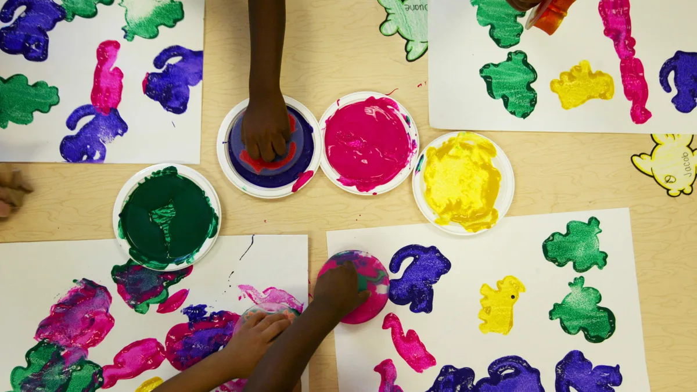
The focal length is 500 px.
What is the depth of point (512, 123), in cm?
75.4
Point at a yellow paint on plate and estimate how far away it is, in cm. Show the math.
Position in the image: (463, 182)
Edge pixels: (457, 134), (469, 231)
Apparent span = sqrt((469 - 457)^2 + (231 - 134)^2) = 98 px
True span ≈ 14.5 cm
Depth = focal length * true span / apparent span = 500 * 14.5 / 98 = 74.0 cm
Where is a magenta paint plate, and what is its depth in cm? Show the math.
Position in the image: (368, 143)
Edge pixels: (359, 92), (377, 194)
Apparent span = sqrt((377 - 359)^2 + (194 - 92)^2) = 104 px
True span ≈ 15.3 cm
Depth = focal length * true span / apparent span = 500 * 15.3 / 104 = 73.6 cm
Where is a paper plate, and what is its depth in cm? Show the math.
Position in the image: (182, 173)
Edge pixels: (117, 198), (222, 215)
Apparent span = sqrt((222 - 117)^2 + (215 - 198)^2) = 106 px
True span ≈ 15.1 cm
Depth = focal length * true span / apparent span = 500 * 15.1 / 106 = 71.2 cm
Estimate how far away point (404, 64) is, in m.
0.756
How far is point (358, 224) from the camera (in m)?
0.736
